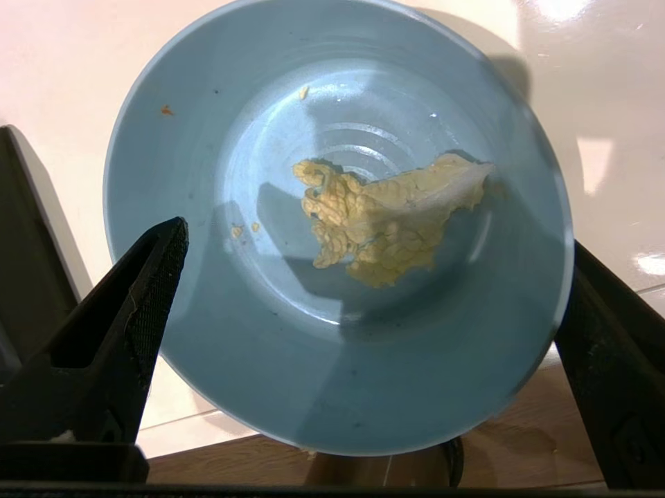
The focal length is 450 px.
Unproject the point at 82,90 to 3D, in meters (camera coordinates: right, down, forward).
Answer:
(-0.100, -0.064, 0.175)

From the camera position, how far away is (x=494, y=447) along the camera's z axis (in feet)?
2.175

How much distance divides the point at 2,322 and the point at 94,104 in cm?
10.2

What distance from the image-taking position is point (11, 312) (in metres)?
0.190

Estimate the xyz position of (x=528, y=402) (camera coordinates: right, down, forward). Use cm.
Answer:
(27.2, 21.4, 62.3)

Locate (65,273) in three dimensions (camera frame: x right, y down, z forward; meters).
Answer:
(-0.133, 0.012, 0.217)

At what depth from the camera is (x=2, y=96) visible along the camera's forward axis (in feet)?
0.620

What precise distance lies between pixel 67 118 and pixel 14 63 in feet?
0.103

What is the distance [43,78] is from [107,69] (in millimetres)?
33

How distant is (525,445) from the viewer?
64.5cm

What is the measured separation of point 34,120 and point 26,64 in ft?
0.074

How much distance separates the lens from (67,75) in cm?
17.4

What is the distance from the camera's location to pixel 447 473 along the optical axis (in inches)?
26.76

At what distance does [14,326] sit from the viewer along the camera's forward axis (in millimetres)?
191

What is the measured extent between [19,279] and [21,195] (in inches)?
1.52

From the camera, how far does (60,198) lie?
0.653 ft

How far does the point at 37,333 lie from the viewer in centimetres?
20.0
